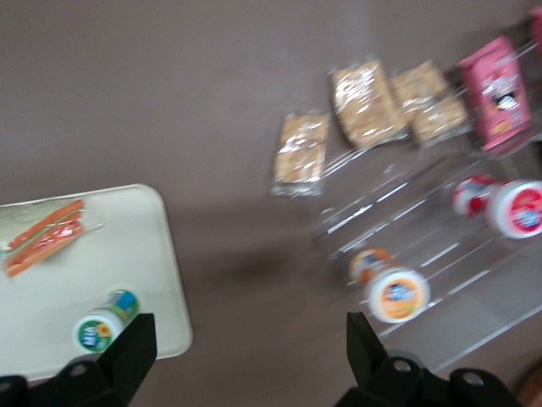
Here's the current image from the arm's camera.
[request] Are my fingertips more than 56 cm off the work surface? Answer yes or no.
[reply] No
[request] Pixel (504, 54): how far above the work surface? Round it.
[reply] Around 6 cm
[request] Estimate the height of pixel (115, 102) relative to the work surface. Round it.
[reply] Around 0 cm
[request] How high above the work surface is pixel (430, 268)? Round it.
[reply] Around 0 cm
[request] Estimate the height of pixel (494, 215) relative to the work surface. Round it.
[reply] Around 16 cm
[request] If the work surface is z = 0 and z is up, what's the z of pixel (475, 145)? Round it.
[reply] Around 2 cm
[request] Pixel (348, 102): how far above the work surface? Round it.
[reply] Around 3 cm
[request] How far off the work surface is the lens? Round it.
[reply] Around 46 cm
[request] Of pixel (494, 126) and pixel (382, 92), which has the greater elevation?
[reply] Pixel (494, 126)
